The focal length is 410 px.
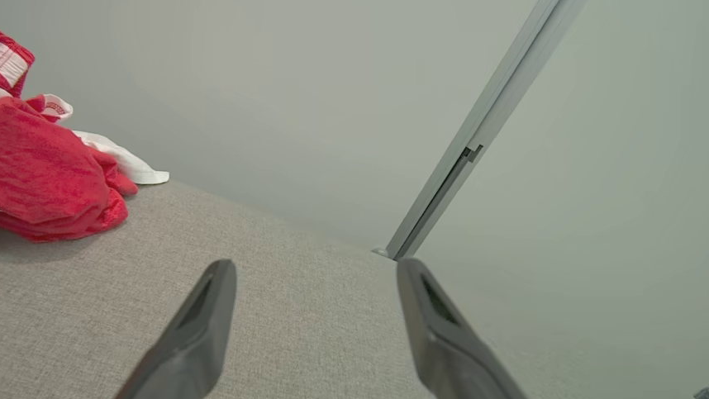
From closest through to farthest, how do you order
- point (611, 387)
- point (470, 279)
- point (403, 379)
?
point (403, 379) → point (611, 387) → point (470, 279)

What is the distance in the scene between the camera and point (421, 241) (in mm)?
801

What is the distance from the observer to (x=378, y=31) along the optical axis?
0.613 metres

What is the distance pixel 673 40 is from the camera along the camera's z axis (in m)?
0.649

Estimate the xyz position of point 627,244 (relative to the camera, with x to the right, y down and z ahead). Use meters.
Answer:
(0.535, 0.090, 0.830)

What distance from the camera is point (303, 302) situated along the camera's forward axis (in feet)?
1.089

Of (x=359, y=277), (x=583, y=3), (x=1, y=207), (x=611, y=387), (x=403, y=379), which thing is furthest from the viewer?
(x=583, y=3)

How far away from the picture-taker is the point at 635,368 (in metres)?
0.579

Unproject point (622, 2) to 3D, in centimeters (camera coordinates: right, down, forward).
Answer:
(39.0, -28.8, 61.8)

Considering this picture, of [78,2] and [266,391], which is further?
[78,2]

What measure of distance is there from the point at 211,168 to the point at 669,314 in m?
1.020

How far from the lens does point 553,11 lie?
0.621m

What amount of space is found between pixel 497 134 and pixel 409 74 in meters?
0.186

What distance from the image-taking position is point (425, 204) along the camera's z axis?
0.761 m

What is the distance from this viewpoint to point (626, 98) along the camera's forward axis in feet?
2.261

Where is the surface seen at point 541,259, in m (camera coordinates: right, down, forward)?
(0.371, 0.122, 0.837)

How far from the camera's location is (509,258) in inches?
32.80

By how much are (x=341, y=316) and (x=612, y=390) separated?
1.140 ft

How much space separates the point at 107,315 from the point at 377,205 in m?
0.552

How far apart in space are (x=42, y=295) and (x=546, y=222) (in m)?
0.792

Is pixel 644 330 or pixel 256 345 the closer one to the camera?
pixel 256 345

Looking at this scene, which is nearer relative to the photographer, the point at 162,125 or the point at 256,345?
the point at 256,345

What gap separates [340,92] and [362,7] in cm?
12.6
